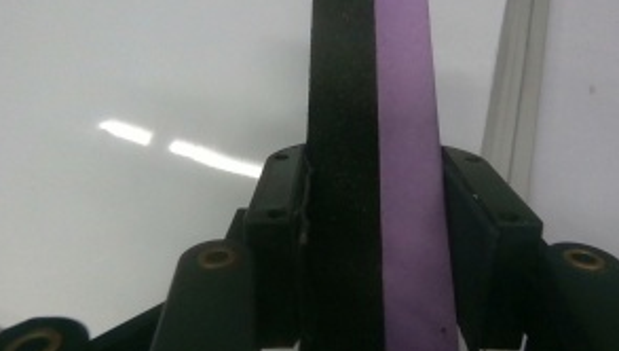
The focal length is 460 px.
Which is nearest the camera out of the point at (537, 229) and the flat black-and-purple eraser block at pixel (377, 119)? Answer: the point at (537, 229)
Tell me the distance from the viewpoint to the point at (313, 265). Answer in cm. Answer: 8.5cm
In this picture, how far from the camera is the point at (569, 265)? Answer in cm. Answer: 6.7cm
